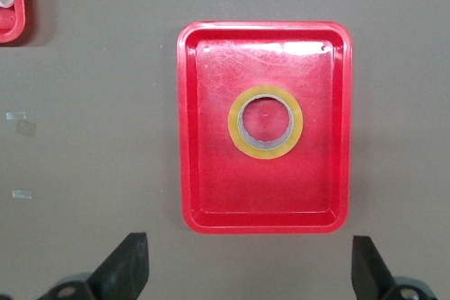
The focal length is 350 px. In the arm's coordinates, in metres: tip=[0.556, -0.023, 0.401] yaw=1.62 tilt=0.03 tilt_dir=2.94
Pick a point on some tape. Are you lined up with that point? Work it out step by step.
Tape: at (254, 147)
Going straight down, the gripper lands at: (265, 133)
Offset right in the picture ≈ -0.015 m
Offset up in the picture ≈ -0.014 m
Picture right, in the arm's axes = (cos(yaw), sin(yaw)) = (cos(1.62), sin(1.62)) = (-0.049, 0.999)
Picture up, in the arm's axes = (-sin(yaw), cos(yaw)) = (-0.999, -0.049)
Move = offset right · picture right + offset up · picture up = -0.015 · (-0.049, 0.999) + (-0.014) · (-0.999, -0.049) = (0.015, -0.014) m
New position = tip + move = (0.556, -0.023) + (0.015, -0.014) = (0.571, -0.037) m
Length of the move = √(0.015² + (-0.014)²) = 0.021 m
Lined up (within 0.02 m)? 0.021 ≥ 0.02, so no
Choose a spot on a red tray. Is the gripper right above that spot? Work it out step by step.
Red tray: at (265, 164)
Going straight down, the gripper lands at: (265, 133)
Offset right in the picture ≈ -0.001 m
Offset up in the picture ≈ -0.052 m
Picture right, in the arm's axes = (cos(yaw), sin(yaw)) = (cos(1.62), sin(1.62)) = (-0.049, 0.999)
Picture up, in the arm's axes = (-sin(yaw), cos(yaw)) = (-0.999, -0.049)
Move = offset right · picture right + offset up · picture up = -0.001 · (-0.049, 0.999) + (-0.052) · (-0.999, -0.049) = (0.052, 0.002) m
New position = tip + move = (0.556, -0.023) + (0.052, 0.002) = (0.608, -0.021) m
Length of the move = √(0.052² + 0.002²) = 0.052 m
Lined up (within 0.02 m)? 0.052 ≥ 0.02, so no
